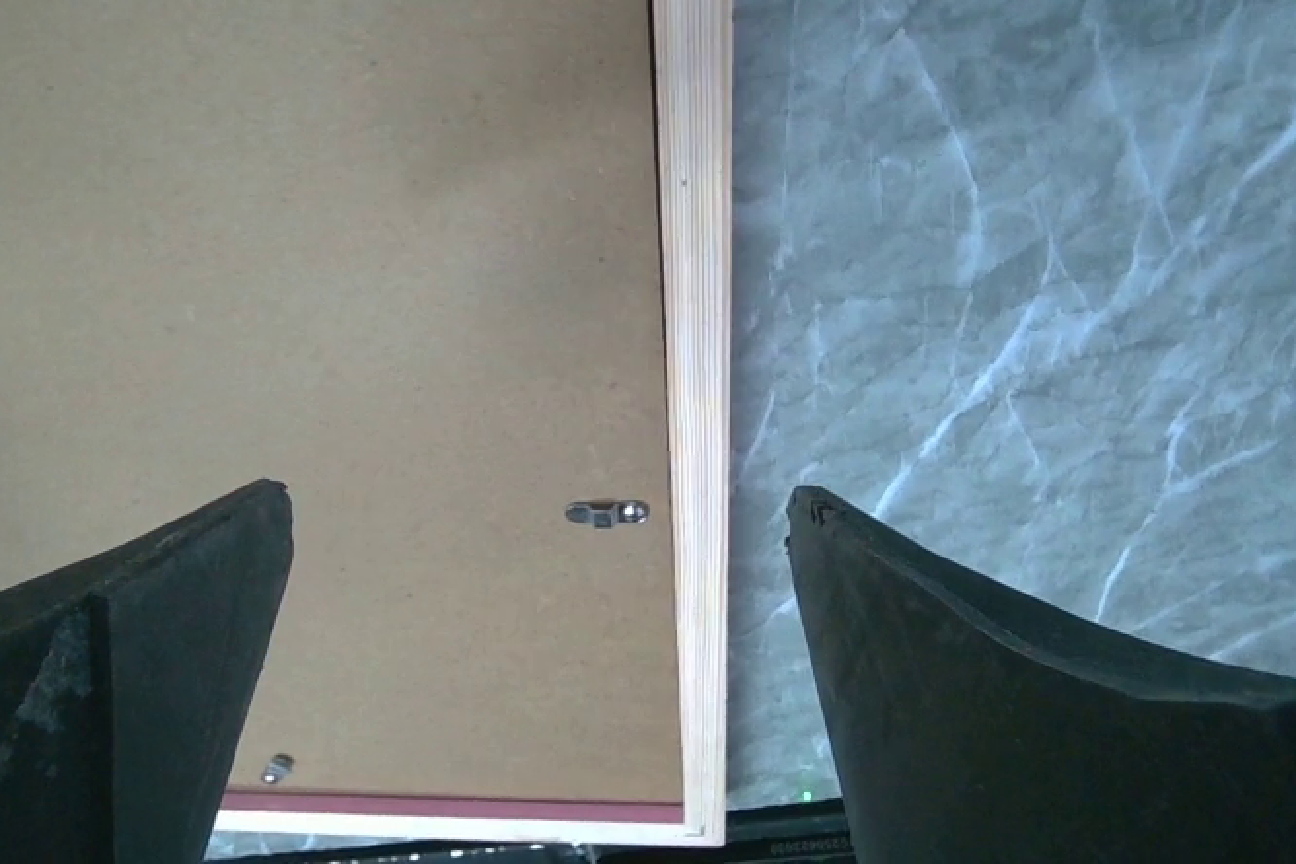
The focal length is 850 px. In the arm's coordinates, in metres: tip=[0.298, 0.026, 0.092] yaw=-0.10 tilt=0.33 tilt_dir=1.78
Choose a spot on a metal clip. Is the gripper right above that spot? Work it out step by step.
Metal clip: at (606, 514)
Where the gripper would land: (582, 293)
Gap right in the image ≈ 0.008 m
Gap up in the image ≈ -0.071 m
Image right, in the arm's axes = (cos(yaw), sin(yaw)) = (cos(-0.10), sin(-0.10)) = (0.995, -0.100)
Image up, in the arm's axes = (-sin(yaw), cos(yaw)) = (0.100, 0.995)
Move = gap right × image right + gap up × image up = 0.008 × (0.995, -0.100) + (-0.071) × (0.100, 0.995) = (0.001, -0.071) m
New position = tip + move = (0.298, 0.026) + (0.001, -0.071) = (0.299, -0.045) m
Distance to move = √(0.001² + (-0.071)²) = 0.071 m
Lined up (within 0.02 m)? 0.071 ≥ 0.02, so no
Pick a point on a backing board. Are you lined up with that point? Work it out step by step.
Backing board: at (193, 193)
Where the gripper would land: (582, 293)
Gap right in the image ≈ -0.100 m
Gap up in the image ≈ 0.024 m
Image right, in the arm's axes = (cos(yaw), sin(yaw)) = (cos(-0.10), sin(-0.10)) = (0.995, -0.100)
Image up, in the arm's axes = (-sin(yaw), cos(yaw)) = (0.100, 0.995)
Move = gap right × image right + gap up × image up = -0.100 × (0.995, -0.100) + 0.024 × (0.100, 0.995) = (-0.097, 0.034) m
New position = tip + move = (0.298, 0.026) + (-0.097, 0.034) = (0.201, 0.060) m
Distance to move = √((-0.097)² + 0.034²) = 0.103 m
Lined up (within 0.02 m)? 0.103 ≥ 0.02, so no
